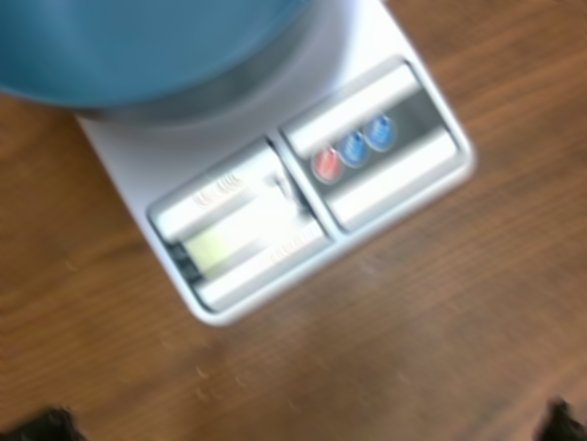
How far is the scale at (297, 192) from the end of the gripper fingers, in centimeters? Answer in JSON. {"result_cm": 14.3}
